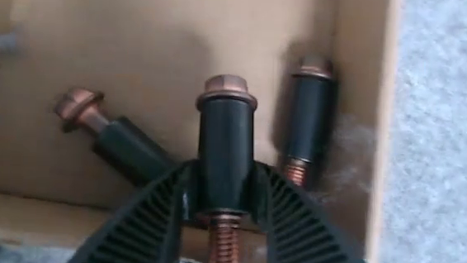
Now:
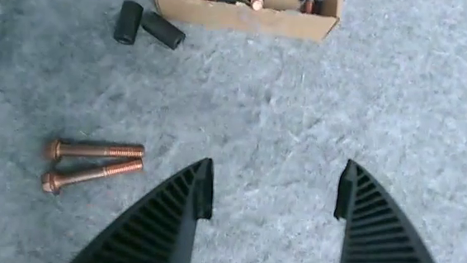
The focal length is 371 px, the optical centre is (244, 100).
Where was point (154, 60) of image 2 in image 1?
out of view
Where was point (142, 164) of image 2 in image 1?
out of view
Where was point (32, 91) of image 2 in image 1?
out of view
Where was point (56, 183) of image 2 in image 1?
out of view
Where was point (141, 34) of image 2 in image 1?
out of view
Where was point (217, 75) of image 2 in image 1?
out of view
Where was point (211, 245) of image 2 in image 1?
out of view
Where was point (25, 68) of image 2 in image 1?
out of view
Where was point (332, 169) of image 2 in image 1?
out of view
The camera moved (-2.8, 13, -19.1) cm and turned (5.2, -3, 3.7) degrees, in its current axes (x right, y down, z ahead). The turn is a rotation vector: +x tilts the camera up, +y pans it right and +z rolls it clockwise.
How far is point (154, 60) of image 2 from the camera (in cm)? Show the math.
Same point in image 1: out of view, so can't triangulate
Depth by eye ≈ 32.7 cm
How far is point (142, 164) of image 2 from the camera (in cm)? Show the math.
Same point in image 1: out of view, so can't triangulate
Depth by eye ≈ 30.1 cm
